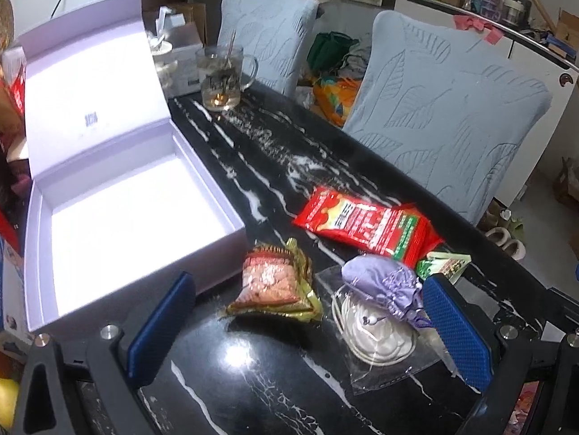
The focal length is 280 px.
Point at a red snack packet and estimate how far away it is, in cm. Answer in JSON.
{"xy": [398, 233], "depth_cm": 25.7}
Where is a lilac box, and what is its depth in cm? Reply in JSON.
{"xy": [126, 208], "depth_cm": 28.2}
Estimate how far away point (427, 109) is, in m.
0.546
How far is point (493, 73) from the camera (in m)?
0.445
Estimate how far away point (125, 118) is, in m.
0.299
